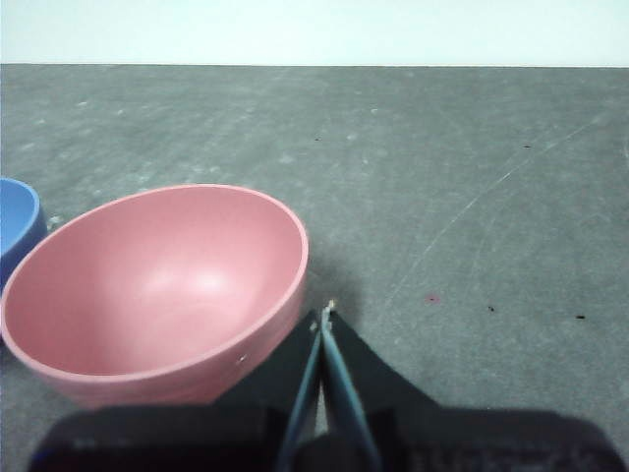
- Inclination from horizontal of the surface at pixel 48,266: 74°
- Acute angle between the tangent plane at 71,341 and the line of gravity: 26°
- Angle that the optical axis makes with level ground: 37°
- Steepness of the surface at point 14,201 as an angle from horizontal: 76°
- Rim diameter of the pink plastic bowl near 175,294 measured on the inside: 14.2 cm
